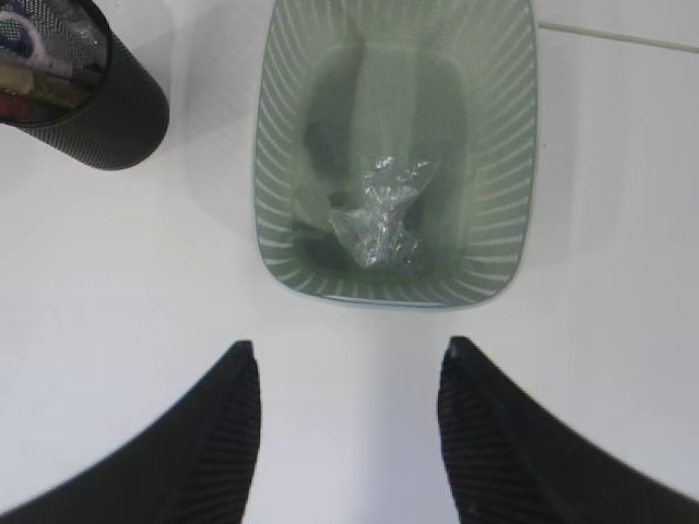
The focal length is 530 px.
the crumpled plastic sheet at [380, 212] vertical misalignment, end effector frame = 5.2 centimetres down
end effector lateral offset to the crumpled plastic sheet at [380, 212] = 2.6 centimetres to the right
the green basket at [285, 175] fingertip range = 25.4 centimetres
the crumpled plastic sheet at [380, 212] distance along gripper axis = 22.1 centimetres
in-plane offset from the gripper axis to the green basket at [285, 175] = 3.7 centimetres to the left; 3.5 centimetres down
